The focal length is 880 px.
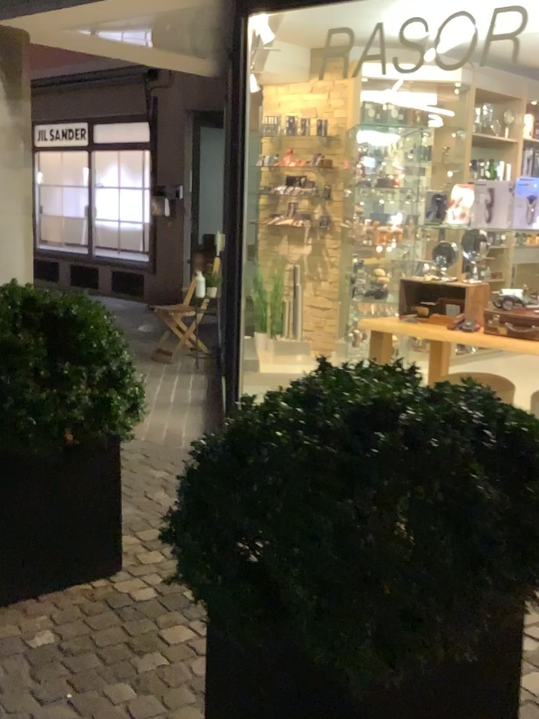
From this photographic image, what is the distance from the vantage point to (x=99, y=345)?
2.97 m

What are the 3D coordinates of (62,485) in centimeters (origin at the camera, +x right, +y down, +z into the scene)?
(-69, 42, 298)

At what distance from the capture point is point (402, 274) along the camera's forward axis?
4.72 metres

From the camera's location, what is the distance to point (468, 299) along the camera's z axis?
4.44 meters

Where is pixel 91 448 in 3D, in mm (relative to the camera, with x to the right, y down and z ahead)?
(-602, 302, 3020)

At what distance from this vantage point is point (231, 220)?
177 inches

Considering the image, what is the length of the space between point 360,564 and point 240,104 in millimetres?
3390

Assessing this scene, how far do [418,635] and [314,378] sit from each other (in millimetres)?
561

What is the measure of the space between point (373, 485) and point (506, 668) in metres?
0.63

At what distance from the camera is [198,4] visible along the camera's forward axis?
4.62 meters

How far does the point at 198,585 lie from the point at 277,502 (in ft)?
0.71

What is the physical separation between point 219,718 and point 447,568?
79 centimetres

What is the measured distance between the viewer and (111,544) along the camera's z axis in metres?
3.20

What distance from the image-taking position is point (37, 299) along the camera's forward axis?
300cm

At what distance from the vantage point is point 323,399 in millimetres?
1747

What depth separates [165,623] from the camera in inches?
109

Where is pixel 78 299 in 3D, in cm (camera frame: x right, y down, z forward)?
(-66, -21, 307)
